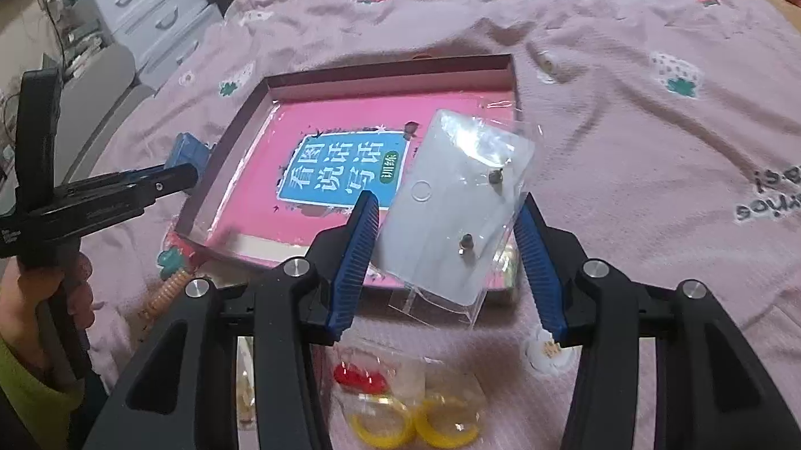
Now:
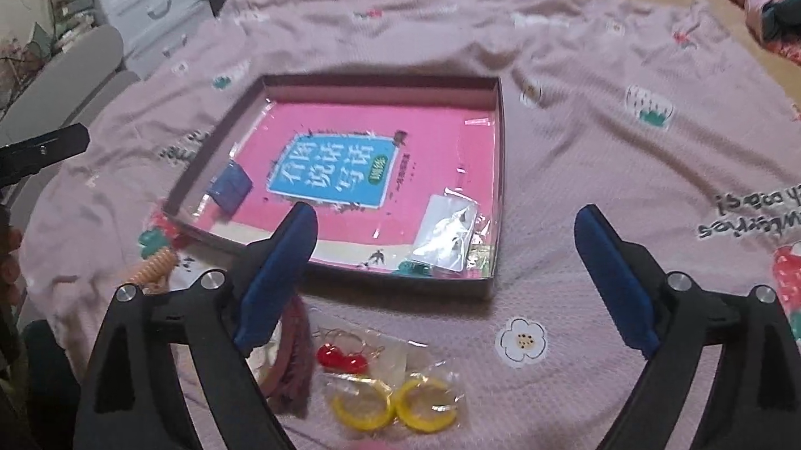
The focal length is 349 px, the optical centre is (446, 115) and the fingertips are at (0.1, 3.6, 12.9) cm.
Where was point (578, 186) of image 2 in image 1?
[605, 170]
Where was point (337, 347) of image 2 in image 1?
[353, 365]
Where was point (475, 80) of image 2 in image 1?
[488, 59]
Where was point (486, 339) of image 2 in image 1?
[509, 349]
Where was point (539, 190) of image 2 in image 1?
[563, 177]
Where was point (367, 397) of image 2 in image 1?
[385, 415]
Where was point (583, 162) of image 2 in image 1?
[609, 142]
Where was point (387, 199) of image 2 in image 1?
[399, 199]
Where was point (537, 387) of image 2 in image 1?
[565, 399]
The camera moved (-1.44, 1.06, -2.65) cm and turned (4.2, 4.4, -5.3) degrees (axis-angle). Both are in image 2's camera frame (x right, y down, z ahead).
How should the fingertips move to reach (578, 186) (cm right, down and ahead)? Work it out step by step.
Same point in image 1: (605, 170)
Lens distortion: small
With the camera's turn undone = (605, 170) rotated by (-4.2, -4.4, 5.3) degrees = (569, 208)
Disparity in y = 208 - 186 = 22 px
Pixels from centre = 208 - 115 = 93 px
Depth = (focal length × move down - pixels from centre × move ahead) / disparity = (349 × 1.06 - 93 × (-2.65)) / 22 = (369.94 - (-246.45)) / 22 = 616.39 / 22 = 28.0 cm
Right of the camera ≈ 11.4 cm
Down from the camera ≈ 6.1 cm
From the fingertips = (right, down, depth) - fingertips = (11.4, 6.1, 28.0) - (0.1, 3.6, 12.9) = (11.3, 2.5, 15.1) cm
Between the fingers? no
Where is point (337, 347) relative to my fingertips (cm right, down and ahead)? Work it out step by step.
Same point in image 1: (353, 365)
Lens distortion: too large to triangulate
Depth by eye ≈ 17.5 cm
Right of the camera ≈ -6.8 cm
Down from the camera ≈ 14.6 cm
From the fingertips = (right, down, depth) - fingertips = (-6.8, 14.6, 17.5) - (0.1, 3.6, 12.9) = (-6.9, 11.0, 4.6) cm
Between the fingers? no
